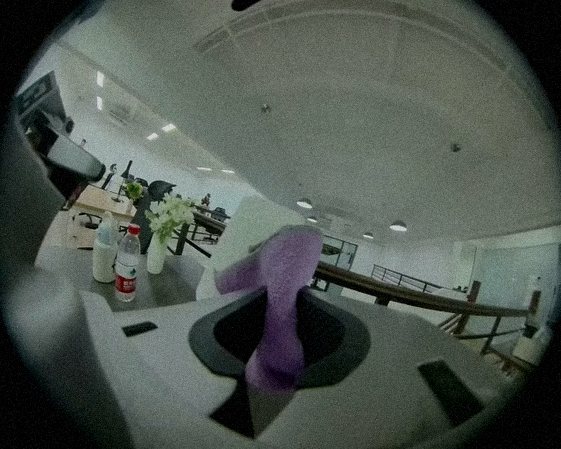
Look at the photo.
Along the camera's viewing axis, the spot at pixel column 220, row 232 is 0.79 m out.
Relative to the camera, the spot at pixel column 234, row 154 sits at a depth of 3.00 m.
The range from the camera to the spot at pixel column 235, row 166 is 3.27 m.
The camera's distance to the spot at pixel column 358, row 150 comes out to 2.70 m.
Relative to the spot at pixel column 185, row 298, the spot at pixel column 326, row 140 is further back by 2.46 m.
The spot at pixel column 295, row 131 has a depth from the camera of 2.86 m.
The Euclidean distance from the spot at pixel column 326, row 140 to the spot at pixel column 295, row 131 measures 0.79 m.
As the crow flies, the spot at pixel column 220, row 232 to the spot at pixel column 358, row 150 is 3.46 m.
